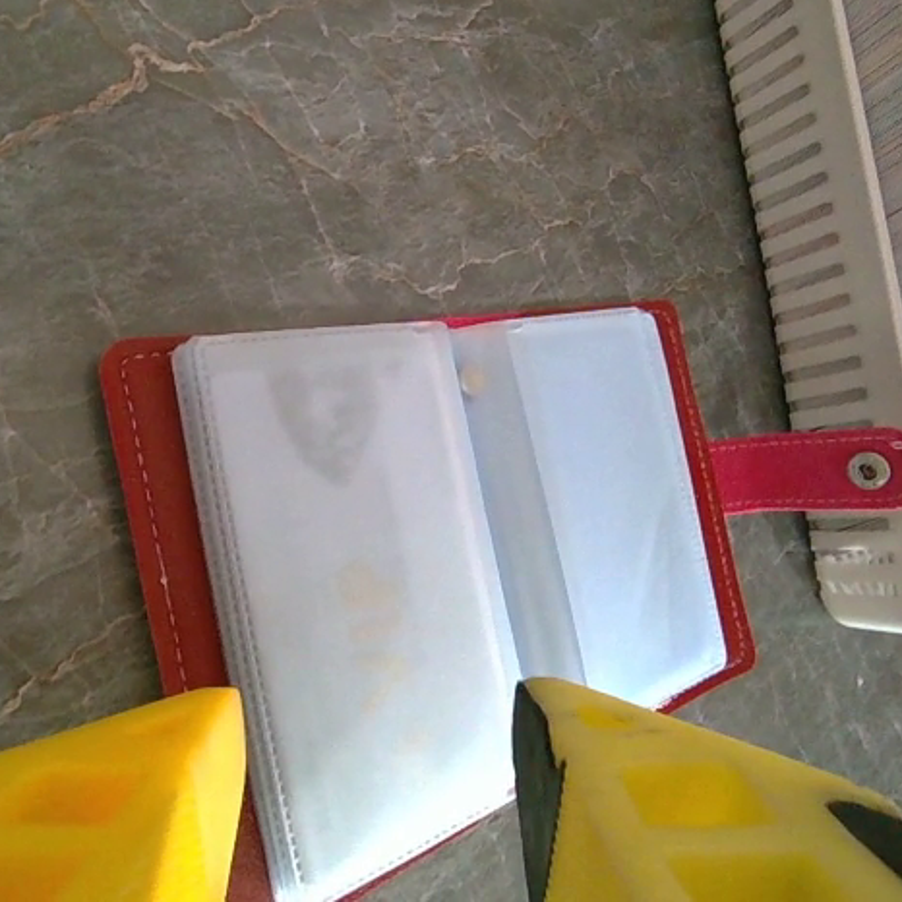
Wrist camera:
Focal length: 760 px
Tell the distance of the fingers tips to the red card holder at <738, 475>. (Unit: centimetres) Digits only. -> 16.1
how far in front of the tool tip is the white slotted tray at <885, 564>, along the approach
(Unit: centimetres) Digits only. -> 11.8
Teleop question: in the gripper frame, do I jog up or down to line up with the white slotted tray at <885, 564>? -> down
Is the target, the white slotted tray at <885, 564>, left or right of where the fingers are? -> right
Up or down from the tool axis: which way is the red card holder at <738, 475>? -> down
